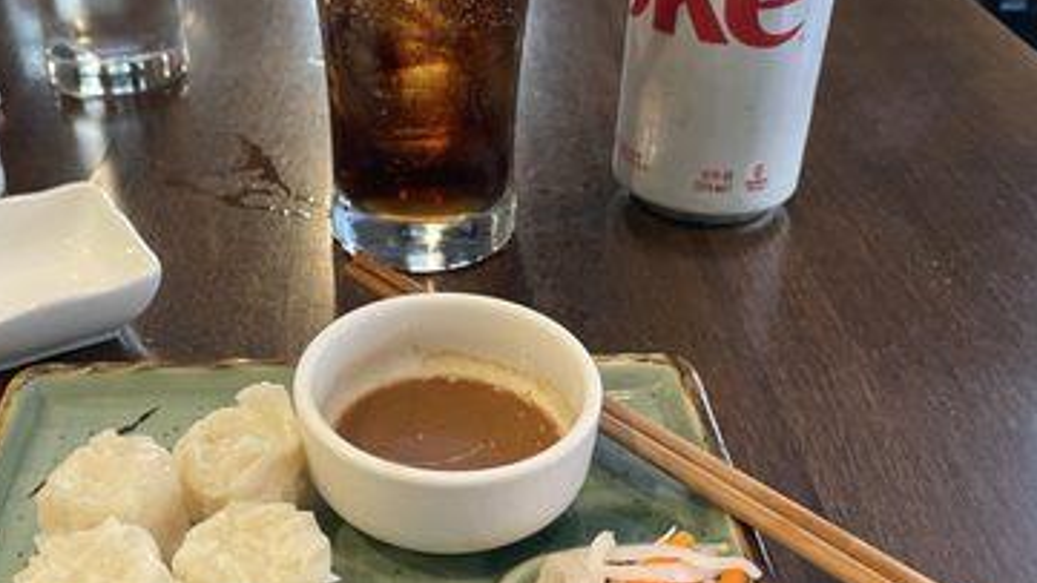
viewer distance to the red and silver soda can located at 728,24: 51.8 centimeters
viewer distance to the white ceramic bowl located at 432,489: 39.7 centimeters
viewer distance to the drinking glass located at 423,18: 51.3 centimeters
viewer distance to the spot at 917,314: 52.4 centimeters
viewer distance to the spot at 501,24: 52.0 centimeters
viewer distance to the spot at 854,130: 63.9 centimeters
